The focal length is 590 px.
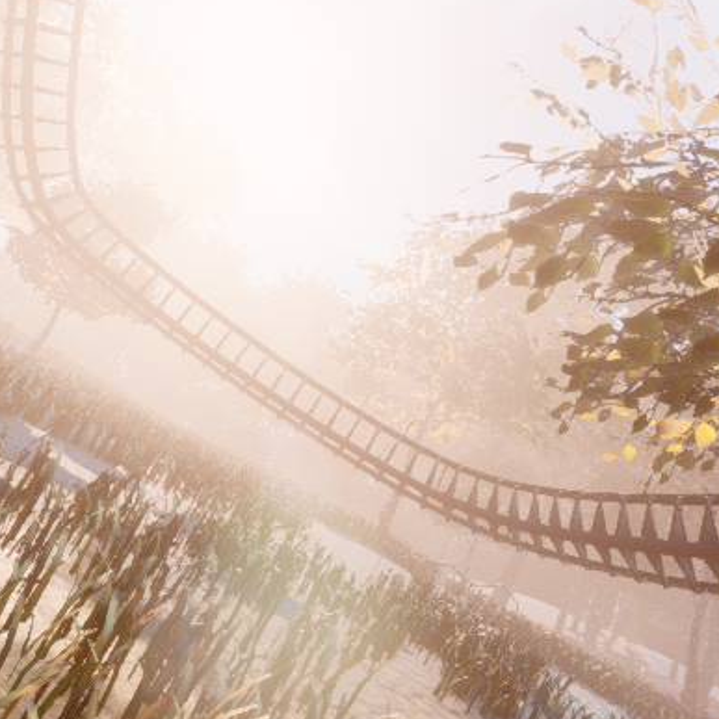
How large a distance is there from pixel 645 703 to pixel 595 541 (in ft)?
65.8

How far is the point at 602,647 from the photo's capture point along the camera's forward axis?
81493 millimetres

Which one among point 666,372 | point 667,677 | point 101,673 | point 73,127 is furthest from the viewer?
point 667,677

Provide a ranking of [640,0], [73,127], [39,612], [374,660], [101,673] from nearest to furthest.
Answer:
[101,673], [39,612], [640,0], [374,660], [73,127]

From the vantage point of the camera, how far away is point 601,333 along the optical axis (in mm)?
10490

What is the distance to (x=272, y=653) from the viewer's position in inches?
371

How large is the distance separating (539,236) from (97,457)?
45.0 ft

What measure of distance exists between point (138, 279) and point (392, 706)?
89.1 ft

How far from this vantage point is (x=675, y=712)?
32451mm

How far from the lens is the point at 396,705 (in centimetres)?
1040

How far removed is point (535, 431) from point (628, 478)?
57.4 ft

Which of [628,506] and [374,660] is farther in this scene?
[628,506]

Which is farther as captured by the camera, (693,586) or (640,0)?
(693,586)

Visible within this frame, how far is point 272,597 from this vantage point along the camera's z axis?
10.9 meters

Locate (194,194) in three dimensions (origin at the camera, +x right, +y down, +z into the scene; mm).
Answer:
(-16526, -16073, 57767)

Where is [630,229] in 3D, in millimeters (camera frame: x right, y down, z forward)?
(3107, -1490, 7491)

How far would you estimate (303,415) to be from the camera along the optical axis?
76.9 ft

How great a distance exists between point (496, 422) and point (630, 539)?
25.5 m

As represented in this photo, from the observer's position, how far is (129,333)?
58.3 metres

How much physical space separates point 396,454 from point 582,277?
206ft

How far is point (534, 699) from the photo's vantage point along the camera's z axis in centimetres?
1751

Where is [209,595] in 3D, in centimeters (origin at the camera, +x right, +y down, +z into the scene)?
(-199, 309, 742)

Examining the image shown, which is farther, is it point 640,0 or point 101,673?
point 640,0
